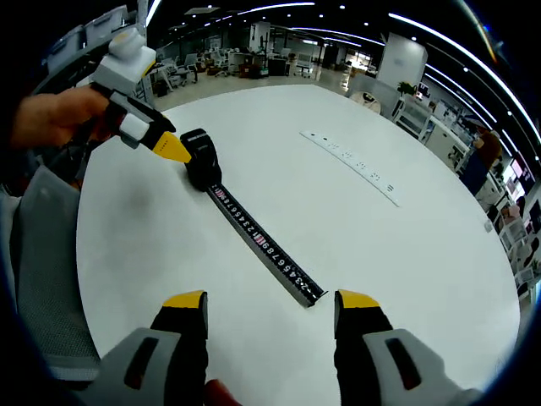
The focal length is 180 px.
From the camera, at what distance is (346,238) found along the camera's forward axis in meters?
0.244

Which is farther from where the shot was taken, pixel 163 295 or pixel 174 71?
pixel 174 71

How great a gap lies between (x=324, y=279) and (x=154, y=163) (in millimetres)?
381

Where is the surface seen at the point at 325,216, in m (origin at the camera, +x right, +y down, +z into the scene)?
(0.079, 0.011, 0.267)

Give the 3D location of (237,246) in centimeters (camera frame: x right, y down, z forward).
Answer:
(-4.7, 4.8, 22.3)

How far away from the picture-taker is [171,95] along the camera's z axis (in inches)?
111.24

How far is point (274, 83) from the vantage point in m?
3.310

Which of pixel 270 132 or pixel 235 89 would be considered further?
pixel 235 89

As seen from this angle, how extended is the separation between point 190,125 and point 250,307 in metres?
0.460

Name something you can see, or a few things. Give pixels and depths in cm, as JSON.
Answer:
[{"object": "tape measure case", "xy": [201, 156], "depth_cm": 23.6}]

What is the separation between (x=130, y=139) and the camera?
5.94 inches

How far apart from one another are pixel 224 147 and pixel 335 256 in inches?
11.71

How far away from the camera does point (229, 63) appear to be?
3592 mm

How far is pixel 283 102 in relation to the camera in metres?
0.563

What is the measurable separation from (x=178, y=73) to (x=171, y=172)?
479.9 centimetres

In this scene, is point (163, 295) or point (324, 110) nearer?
point (163, 295)

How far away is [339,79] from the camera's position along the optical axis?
4.130m

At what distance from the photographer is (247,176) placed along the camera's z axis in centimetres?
30.3
